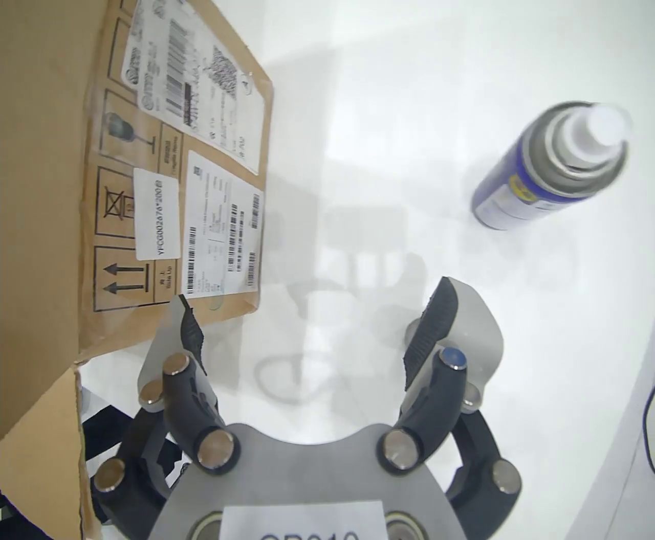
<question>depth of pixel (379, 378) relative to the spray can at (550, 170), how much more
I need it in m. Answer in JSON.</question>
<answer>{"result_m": 0.127}</answer>
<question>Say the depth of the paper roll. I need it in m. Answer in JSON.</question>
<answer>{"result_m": null}</answer>
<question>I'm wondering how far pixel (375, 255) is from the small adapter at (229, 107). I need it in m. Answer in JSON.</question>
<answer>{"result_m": null}</answer>
